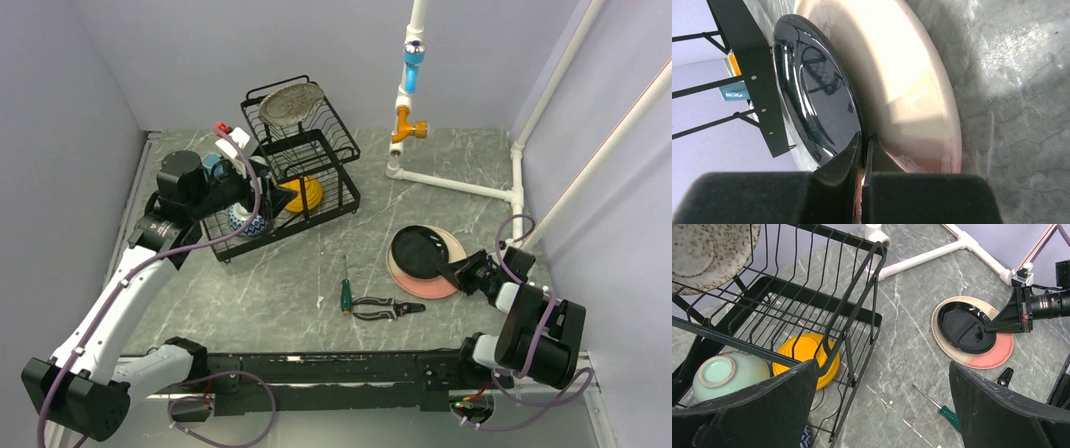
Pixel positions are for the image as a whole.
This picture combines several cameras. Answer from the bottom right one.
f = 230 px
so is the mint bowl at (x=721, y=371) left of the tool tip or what Yes.
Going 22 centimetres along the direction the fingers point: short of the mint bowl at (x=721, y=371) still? No.
